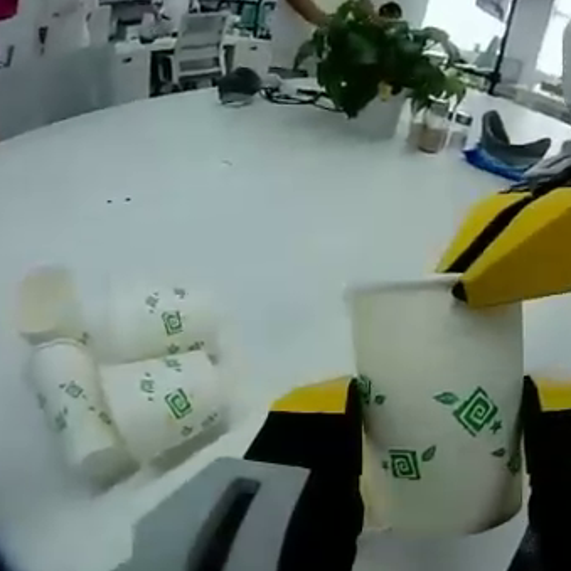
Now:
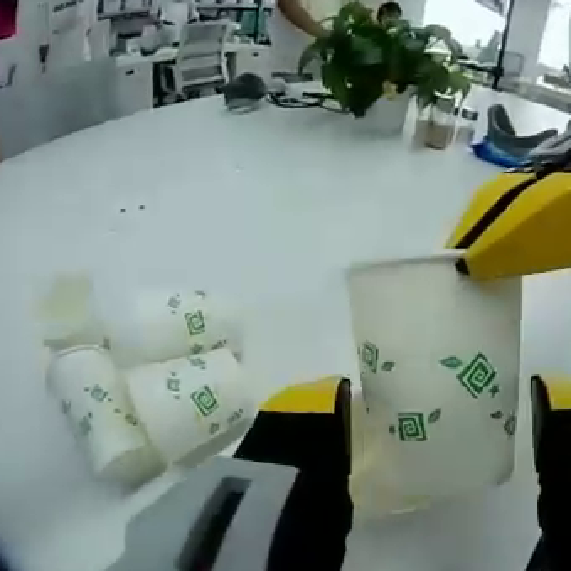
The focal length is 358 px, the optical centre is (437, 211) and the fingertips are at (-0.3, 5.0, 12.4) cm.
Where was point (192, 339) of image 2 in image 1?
[169, 339]
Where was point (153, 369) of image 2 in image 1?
[128, 368]
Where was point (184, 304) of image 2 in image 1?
[162, 302]
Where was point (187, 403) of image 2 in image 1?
[161, 405]
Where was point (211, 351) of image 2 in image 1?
[187, 352]
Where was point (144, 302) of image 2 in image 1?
[123, 298]
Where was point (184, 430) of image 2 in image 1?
[157, 431]
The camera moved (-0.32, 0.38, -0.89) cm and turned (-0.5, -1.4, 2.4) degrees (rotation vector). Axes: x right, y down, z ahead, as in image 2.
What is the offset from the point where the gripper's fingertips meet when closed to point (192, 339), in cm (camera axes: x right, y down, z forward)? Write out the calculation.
In image 1: (169, 339)
Lens distortion: too large to triangulate
Depth by eye ≈ 20.9 cm
Right of the camera ≈ -18.3 cm
Down from the camera ≈ 9.5 cm
From the fingertips = (right, down, depth) - fingertips = (-18.3, 9.5, 20.9) - (-0.3, 5.0, 12.4) = (-18.0, 4.5, 8.5) cm
Between the fingers? no
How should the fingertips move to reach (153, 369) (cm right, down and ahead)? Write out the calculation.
In image 1: (128, 368)
Lens distortion: too large to triangulate
Depth by eye ≈ 15.7 cm
Right of the camera ≈ -18.1 cm
Down from the camera ≈ 10.1 cm
From the fingertips = (right, down, depth) - fingertips = (-18.1, 10.1, 15.7) - (-0.3, 5.0, 12.4) = (-17.8, 5.1, 3.3) cm
Between the fingers? no
